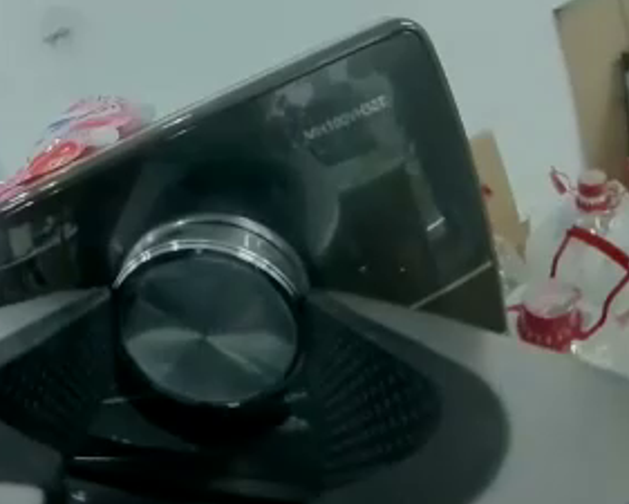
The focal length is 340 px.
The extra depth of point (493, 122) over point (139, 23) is 268 millimeters.
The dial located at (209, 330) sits 97 millimeters from the camera.
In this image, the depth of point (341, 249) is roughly 112 millimeters.
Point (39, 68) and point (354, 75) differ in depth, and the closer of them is point (354, 75).
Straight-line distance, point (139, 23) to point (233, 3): 251 millimeters.
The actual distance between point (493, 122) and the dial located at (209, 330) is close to 1013 millimeters.
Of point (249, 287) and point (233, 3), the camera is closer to point (249, 287).
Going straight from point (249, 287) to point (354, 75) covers 72 millimeters.
